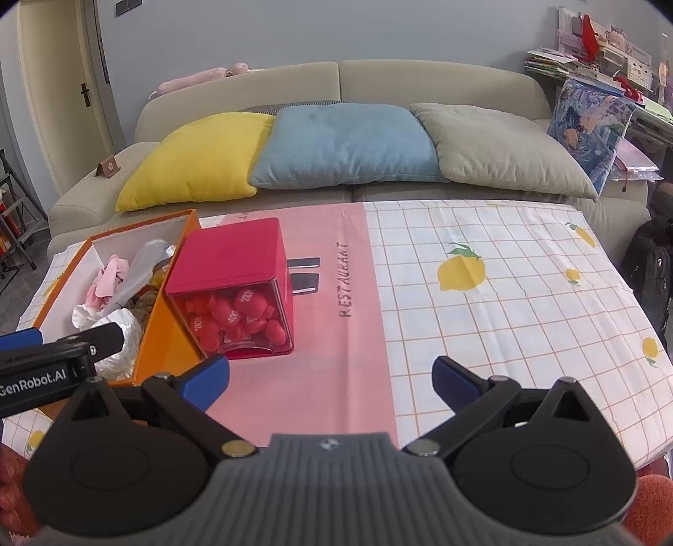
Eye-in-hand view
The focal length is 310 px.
- I need to know if the tablecloth at pixel 505,294 is closer than 7 inches to the camera.
- No.
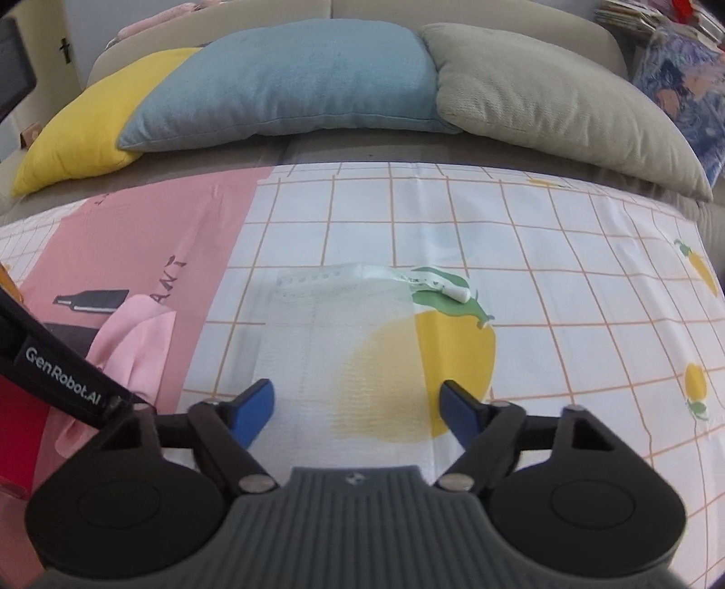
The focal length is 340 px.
- I need to know if pixel 167,90 is closer than 8 inches to the camera.
- No.
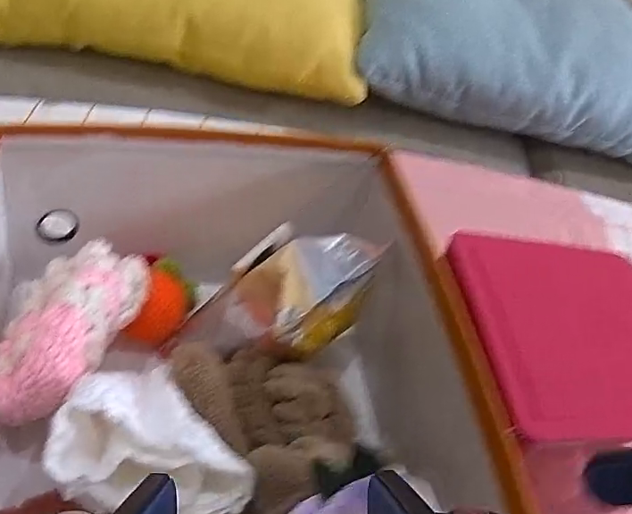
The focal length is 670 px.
- I need to know if the snack bag at pixel 322,290 is closer than 26 inches to the camera.
- Yes.
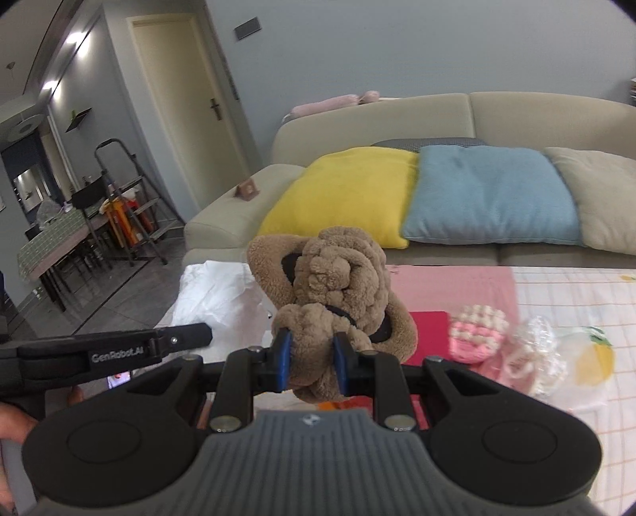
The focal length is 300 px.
- I need to know if pixel 434,185 is closer than 30 inches to the camera.
- Yes.
